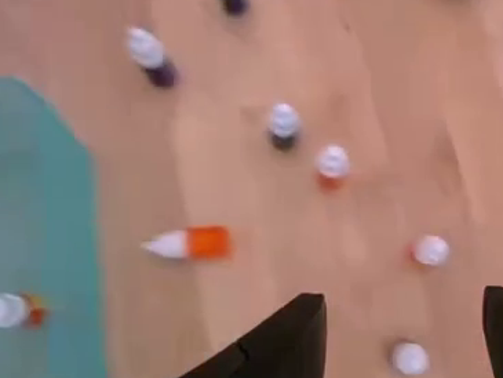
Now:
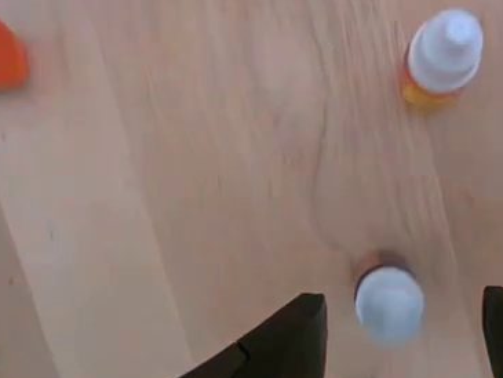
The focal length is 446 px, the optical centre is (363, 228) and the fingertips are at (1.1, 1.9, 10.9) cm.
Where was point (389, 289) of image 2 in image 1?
[408, 353]
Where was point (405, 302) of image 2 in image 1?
[418, 356]
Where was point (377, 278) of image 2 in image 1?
[401, 348]
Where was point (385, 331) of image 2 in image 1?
[409, 370]
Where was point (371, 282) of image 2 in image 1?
[398, 350]
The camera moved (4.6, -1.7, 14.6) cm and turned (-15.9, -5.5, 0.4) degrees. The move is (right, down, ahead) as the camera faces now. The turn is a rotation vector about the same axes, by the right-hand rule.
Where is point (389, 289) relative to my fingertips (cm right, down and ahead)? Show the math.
Match in image 1: (408, 353)
Lens distortion: small
Corrected for the turn = (408, 353) rotated by (15.9, 5.5, -0.4) degrees = (450, 226)
Shift in y = 226 − 289 = -63 px
Pixels from centre = 226 − 228 = -2 px
Depth = (focal length × move down − pixels from centre × move ahead) ÷ shift = (446 × (-1.7) − (-2) × 14.6) ÷ (-63) = (-758.2 − (-29.2)) ÷ (-63) = -729 ÷ (-63) = 11.6 cm
Right of the camera = (x − centre x) × depth ÷ focal length = (389 − 363) × 11.6 ÷ 446 = 0.7 cm
Down from the camera = (y − centre y) × depth ÷ focal length = (289 − 228) × 11.6 ÷ 446 = 1.6 cm
Offset = (right, down, depth) − fingertips = (0.7, 1.6, 11.6) − (1.1, 1.9, 10.9) = (-0.4, -0.3, 0.7) cm
Between the fingers? maybe
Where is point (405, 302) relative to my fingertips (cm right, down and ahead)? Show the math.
Match in image 1: (418, 356)
Lens distortion: small
Corrected for the turn = (418, 356) rotated by (15.9, 5.5, -0.4) degrees = (460, 229)
Shift in y = 229 − 302 = -73 px
Pixels from centre = 229 − 228 = 1 px
Depth = (focal length × move down − pixels from centre × move ahead) ÷ shift = (446 × (-1.7) − 1 × 14.6) ÷ (-73) = (-758.2 − 14.6) ÷ (-73) = -772.8 ÷ (-73) = 10.6 cm
Right of the camera = (x − centre x) × depth ÷ focal length = (405 − 363) × 10.6 ÷ 446 = 1.0 cm
Down from the camera = (y − centre y) × depth ÷ focal length = (302 − 228) × 10.6 ÷ 446 = 1.8 cm
Offset = (right, down, depth) − fingertips = (1.0, 1.8, 10.6) − (1.1, 1.9, 10.9) = (-0.1, -0.1, -0.3) cm
Between the fingers? yes
